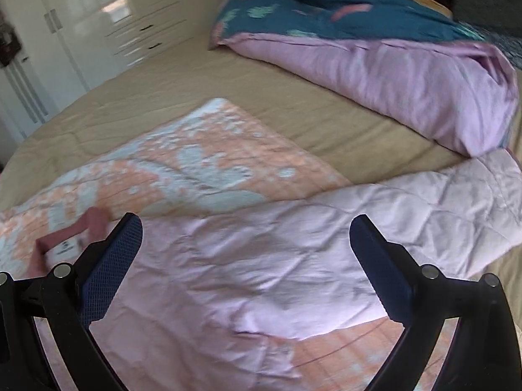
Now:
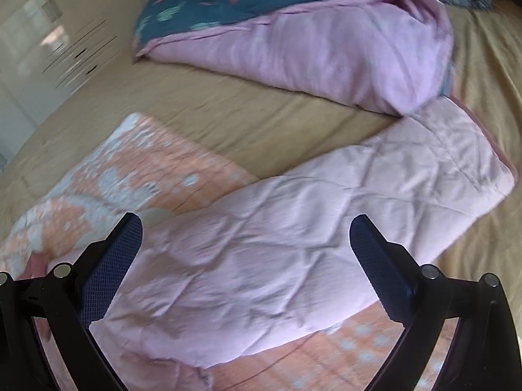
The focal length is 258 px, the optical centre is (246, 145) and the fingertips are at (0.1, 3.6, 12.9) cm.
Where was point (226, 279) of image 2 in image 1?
[335, 260]
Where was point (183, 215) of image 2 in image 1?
[286, 202]
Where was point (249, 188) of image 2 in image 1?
[350, 189]
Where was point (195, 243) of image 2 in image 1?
[306, 227]
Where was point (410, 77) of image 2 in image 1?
[483, 127]
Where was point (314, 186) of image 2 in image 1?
[406, 197]
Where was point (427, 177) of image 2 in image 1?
[486, 206]
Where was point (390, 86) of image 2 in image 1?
[468, 131]
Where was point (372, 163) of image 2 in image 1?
[448, 188]
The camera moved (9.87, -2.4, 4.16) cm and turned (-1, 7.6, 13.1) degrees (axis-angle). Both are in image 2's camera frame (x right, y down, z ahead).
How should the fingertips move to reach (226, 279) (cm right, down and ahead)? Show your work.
Same point in image 1: (335, 260)
Lens distortion: too large to triangulate
Depth by eye ≈ 19.8 cm
Right of the camera ≈ -1.7 cm
Down from the camera ≈ 11.4 cm
Offset = (right, down, depth) - fingertips = (-1.7, 11.4, 19.8) - (0.1, 3.6, 12.9) = (-1.8, 7.8, 6.9) cm
Would closing now pinch that exact spot? no
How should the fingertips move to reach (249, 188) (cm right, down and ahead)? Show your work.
Same point in image 1: (350, 189)
Lens distortion: too large to triangulate
Depth by eye ≈ 27.9 cm
Right of the camera = (x - centre x) × depth / focal length = (249 - 246) × 27.9 / 258 = 0.3 cm
Down from the camera = (y - centre y) × depth / focal length = (188 - 145) × 27.9 / 258 = 4.7 cm
Offset = (right, down, depth) - fingertips = (0.3, 4.7, 27.9) - (0.1, 3.6, 12.9) = (0.2, 1.1, 15.0) cm
Would closing now pinch that exact spot? no
